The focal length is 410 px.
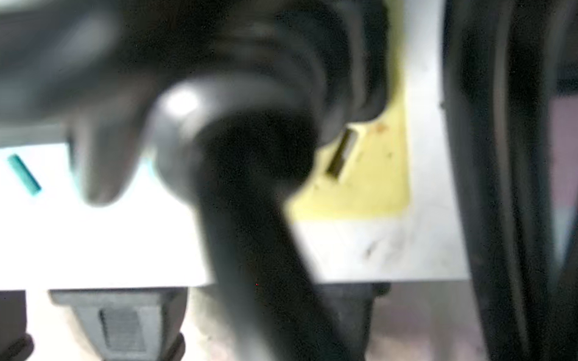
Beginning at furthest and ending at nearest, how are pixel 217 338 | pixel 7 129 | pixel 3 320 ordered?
pixel 217 338
pixel 3 320
pixel 7 129

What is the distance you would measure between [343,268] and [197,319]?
0.199 ft

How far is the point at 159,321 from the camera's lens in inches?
3.50

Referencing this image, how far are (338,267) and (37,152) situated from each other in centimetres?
6.0

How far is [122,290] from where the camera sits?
0.086m

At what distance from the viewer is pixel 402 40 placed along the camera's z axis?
2.51 inches

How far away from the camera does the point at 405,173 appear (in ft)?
0.227

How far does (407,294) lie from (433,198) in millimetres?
44

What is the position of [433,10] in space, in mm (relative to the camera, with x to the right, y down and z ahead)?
(23, -25, 62)

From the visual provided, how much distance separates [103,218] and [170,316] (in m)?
0.024

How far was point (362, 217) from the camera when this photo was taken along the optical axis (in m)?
0.073

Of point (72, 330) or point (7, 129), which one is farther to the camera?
point (72, 330)

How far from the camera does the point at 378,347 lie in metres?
0.112

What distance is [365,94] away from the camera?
0.065m

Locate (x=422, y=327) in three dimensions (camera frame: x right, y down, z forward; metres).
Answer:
(0.036, 0.035, 0.108)

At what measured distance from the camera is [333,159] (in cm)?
7.1

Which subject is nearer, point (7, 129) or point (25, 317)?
point (7, 129)
